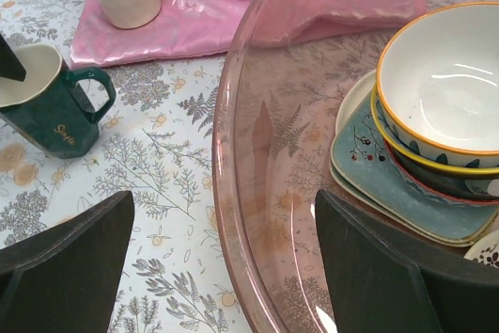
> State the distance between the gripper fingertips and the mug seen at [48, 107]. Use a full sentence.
The separation between the fingertips and the mug seen at [48, 107] measures 0.265 m.
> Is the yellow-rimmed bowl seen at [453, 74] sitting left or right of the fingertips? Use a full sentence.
To line up with the yellow-rimmed bowl seen at [453, 74], the gripper must shift right.
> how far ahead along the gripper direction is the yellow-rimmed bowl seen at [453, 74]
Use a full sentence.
The gripper's remaining advance to be level with the yellow-rimmed bowl seen at [453, 74] is 0.110 m.
